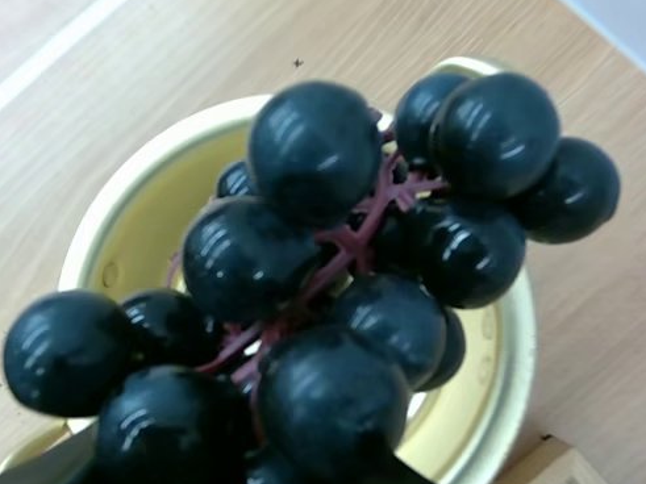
Query: What's the distance to the grapes @ column 394, row 325 from the camera position?
Result: 0.087 meters
Query: For this image, determine the depth of pixel column 445, row 266.
Result: 0.093 meters
Query: What's the as-the-crow-flies distance from the grapes @ column 394, row 325 to pixel column 621, row 396?
Result: 0.186 meters
Query: What's the distance between pixel column 576, row 94 and pixel column 112, row 295?
Result: 0.230 meters
